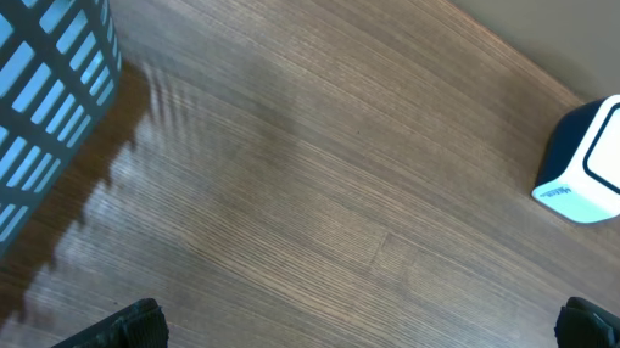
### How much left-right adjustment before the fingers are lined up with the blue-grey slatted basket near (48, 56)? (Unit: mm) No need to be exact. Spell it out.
One hundred sixty-three millimetres left.

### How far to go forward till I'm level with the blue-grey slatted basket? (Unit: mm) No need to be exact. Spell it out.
One hundred thirty-eight millimetres.

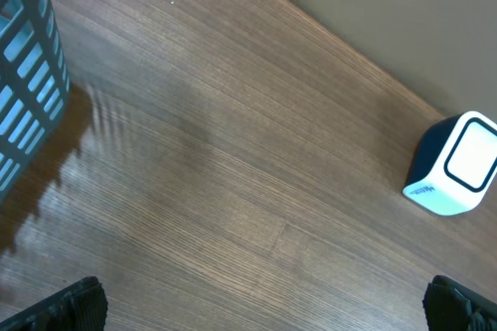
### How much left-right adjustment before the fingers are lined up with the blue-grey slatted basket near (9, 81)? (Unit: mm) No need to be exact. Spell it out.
One hundred sixty-three millimetres left.

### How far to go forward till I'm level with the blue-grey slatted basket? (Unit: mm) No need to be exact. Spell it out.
One hundred thirty-eight millimetres.

